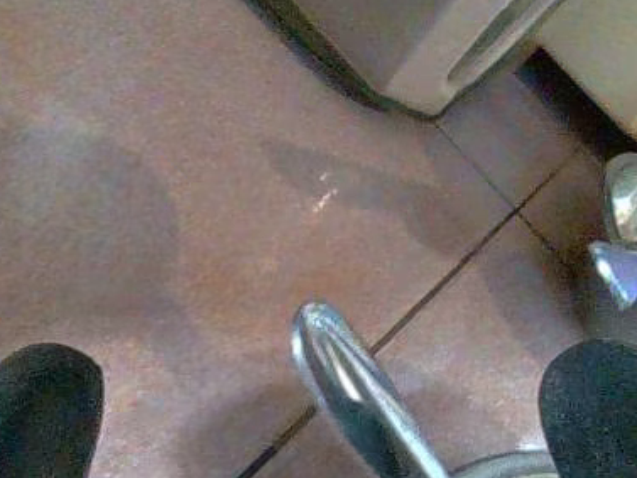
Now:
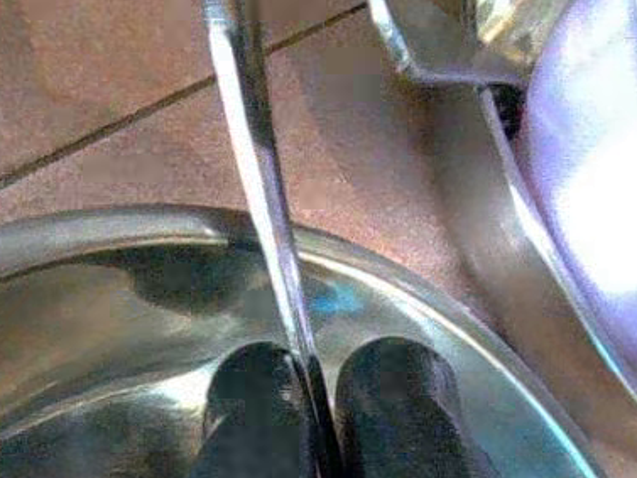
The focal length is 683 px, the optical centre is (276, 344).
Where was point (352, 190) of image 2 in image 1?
[536, 363]
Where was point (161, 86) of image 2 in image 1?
[403, 301]
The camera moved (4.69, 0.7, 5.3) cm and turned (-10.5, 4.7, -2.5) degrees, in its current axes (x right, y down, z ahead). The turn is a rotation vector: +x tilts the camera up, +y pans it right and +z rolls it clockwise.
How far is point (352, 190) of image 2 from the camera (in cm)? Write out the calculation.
Same point in image 1: (536, 363)
Lens distortion: small
With the camera's turn undone = (536, 363) rotated by (10.5, -4.7, 2.5) degrees = (477, 248)
Parallax in x = 477 - 352 = 125 px
Pixels from centre = 477 - 276 = 201 px
Depth = (focal length × move right - pixels from centre × move ahead) / parallax = (683 × 4.69 - 201 × 5.3) / 125 = (3203.27 - 1065.3) / 125 = 2137.97 / 125 = 17.1 cm
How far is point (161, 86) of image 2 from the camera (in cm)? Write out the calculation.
Same point in image 1: (403, 301)
Lens distortion: small
With the camera's turn undone = (403, 301) rotated by (10.5, -4.7, 2.5) degrees = (353, 178)
Parallax in x = 353 - 161 = 192 px
Pixels from centre = 353 - 276 = 77 px
Depth = (focal length × move right - pixels from centre × move ahead) / parallax = (683 × 4.69 - 77 × 5.3) / 192 = (3203.27 - 408.1) / 192 = 2795.17 / 192 = 14.6 cm
